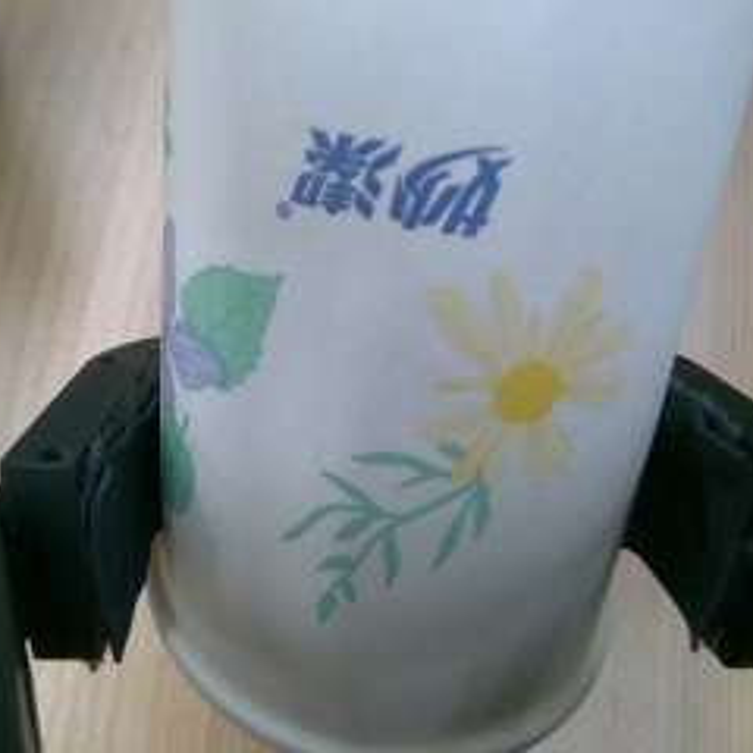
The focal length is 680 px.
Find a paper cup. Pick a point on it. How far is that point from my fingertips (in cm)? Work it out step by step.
Where the fingertips would meet: at (371, 422), depth ≈ 11.4 cm
Paper cup: at (450, 161), depth ≈ 5.3 cm
Ahead = object depth - fingertip depth = 5.3 - 11.4 = -6.1 cm
Right of the fingertips ≈ 0.1 cm
Down from the fingertips ≈ -2.4 cm
Total distance = √(ahead² + right² + down²) = √((-6.1)² + 0.1² + (-2.4)²) = 6.6 cm
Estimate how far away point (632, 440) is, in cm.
7.1
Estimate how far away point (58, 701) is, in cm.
14.7
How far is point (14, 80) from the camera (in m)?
0.18
